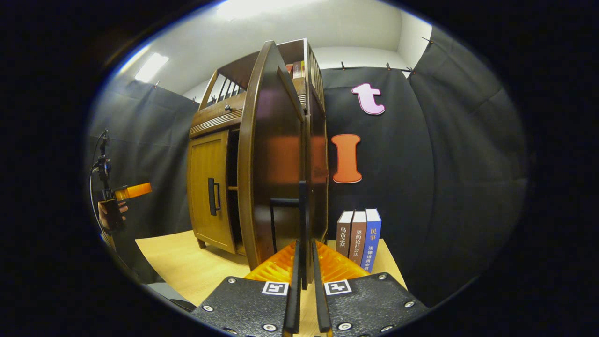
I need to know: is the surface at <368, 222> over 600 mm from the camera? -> No
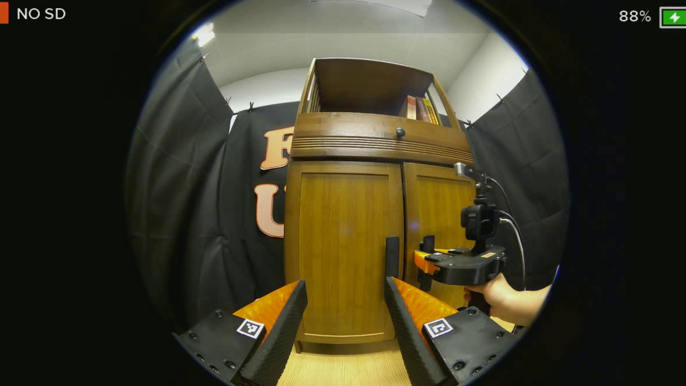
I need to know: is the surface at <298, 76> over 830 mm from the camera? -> Yes
